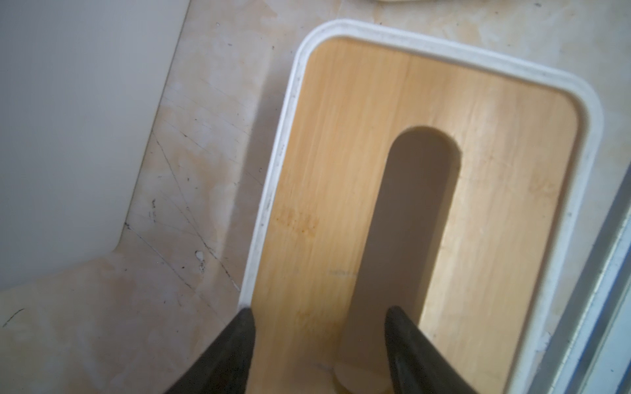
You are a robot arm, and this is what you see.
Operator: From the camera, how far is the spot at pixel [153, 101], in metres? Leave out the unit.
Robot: 0.145
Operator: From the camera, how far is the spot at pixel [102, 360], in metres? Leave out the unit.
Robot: 0.169
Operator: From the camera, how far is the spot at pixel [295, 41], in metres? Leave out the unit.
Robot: 0.146
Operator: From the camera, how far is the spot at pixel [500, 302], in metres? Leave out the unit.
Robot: 0.093
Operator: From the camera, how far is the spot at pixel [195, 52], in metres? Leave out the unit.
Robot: 0.151
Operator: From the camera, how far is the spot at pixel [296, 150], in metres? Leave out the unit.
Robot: 0.091
